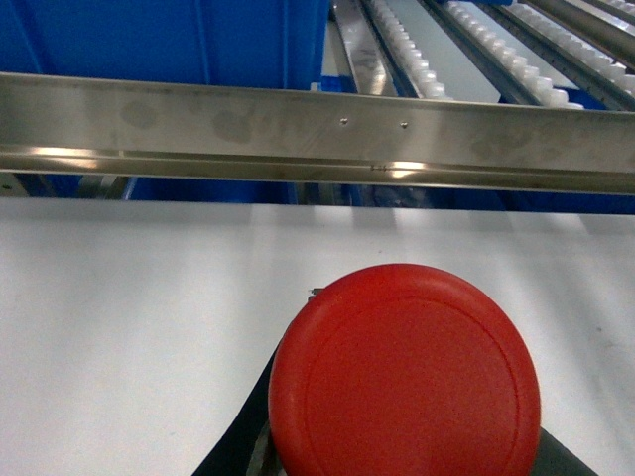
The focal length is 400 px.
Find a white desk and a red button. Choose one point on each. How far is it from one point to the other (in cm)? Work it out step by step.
White desk: at (130, 328), depth ≈ 39.0 cm
Red button: at (406, 375), depth ≈ 6.2 cm
Offset in the image plane ≈ 21.2 cm
Depth offset = 39.0 − 6.2 = 32.8 cm
Distance = √(offset in the image plane² + depth offset²) = √(21.2² + 32.8²) = 39.1 cm
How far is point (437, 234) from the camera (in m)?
0.503
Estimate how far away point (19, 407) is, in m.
0.341
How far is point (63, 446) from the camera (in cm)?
32.6
